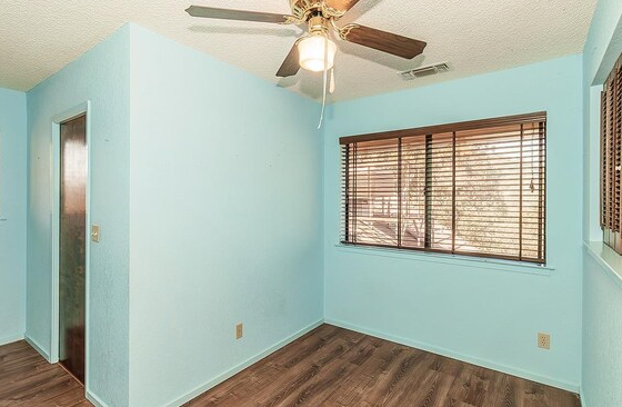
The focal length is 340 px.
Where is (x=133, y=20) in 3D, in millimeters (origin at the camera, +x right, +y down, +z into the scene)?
(-1046, -1077, 1952)

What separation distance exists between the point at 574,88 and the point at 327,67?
2.13 meters

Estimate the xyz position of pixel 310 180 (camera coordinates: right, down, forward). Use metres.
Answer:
(-0.01, -0.24, 3.58)

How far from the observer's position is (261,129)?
9.67 ft

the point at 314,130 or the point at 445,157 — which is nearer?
the point at 445,157

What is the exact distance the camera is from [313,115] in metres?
3.64

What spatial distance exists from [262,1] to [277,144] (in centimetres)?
145

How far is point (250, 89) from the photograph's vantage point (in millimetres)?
2821

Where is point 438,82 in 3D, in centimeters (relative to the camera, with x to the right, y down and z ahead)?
(113, -108, 305)

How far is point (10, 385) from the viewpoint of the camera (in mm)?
2425

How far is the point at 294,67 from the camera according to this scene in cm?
176

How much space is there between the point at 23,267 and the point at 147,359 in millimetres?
2168

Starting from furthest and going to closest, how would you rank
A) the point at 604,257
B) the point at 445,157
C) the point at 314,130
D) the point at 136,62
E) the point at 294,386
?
the point at 314,130 > the point at 445,157 > the point at 294,386 > the point at 136,62 > the point at 604,257

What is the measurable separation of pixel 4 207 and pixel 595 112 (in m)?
4.81

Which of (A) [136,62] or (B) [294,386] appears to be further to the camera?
(B) [294,386]

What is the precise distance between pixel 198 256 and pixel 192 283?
0.19m

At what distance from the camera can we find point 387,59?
2545 millimetres

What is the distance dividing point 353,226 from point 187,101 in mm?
2116

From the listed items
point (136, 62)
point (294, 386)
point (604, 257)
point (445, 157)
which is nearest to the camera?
point (604, 257)

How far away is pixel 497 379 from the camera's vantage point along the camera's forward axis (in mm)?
2661

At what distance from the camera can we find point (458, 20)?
2004 millimetres

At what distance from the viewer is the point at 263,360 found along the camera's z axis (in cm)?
292

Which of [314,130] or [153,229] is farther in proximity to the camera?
[314,130]
